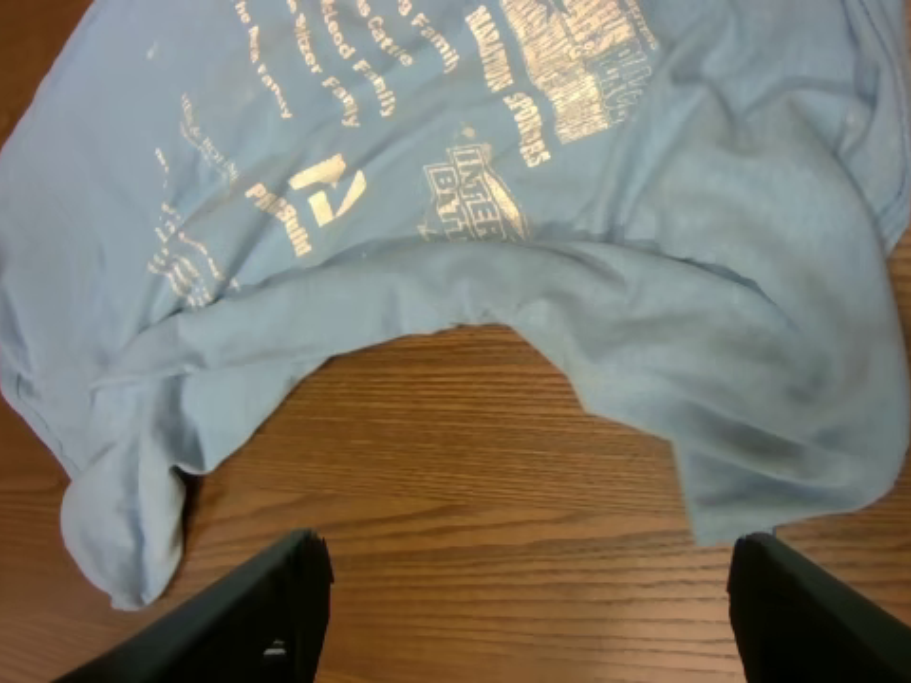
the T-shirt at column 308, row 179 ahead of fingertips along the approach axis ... 29 cm
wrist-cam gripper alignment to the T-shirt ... left: 13 cm / up: 1 cm
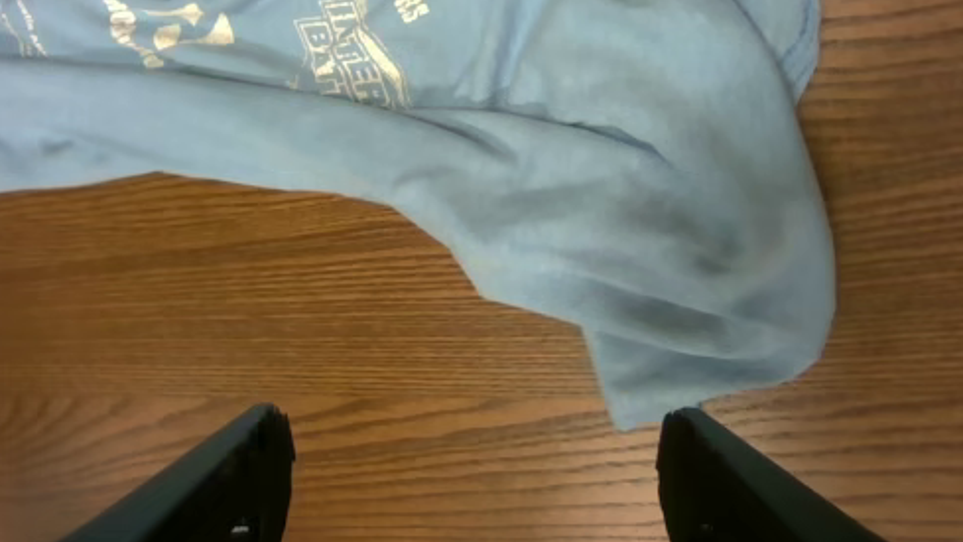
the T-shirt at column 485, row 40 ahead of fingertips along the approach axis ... 20 cm
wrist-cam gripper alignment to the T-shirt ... right: 0 cm / up: 2 cm
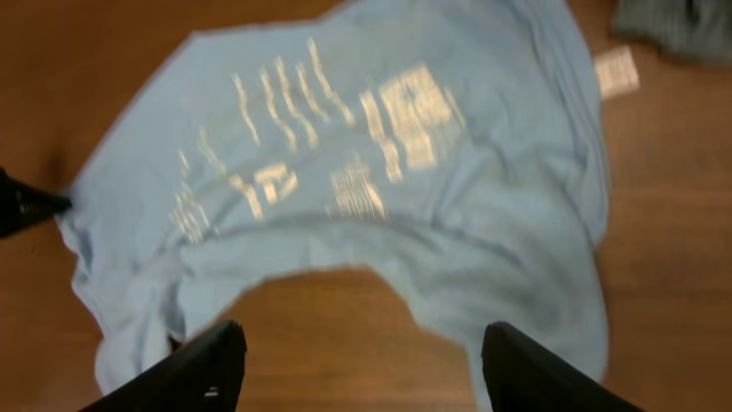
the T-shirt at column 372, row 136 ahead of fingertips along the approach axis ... 26 cm
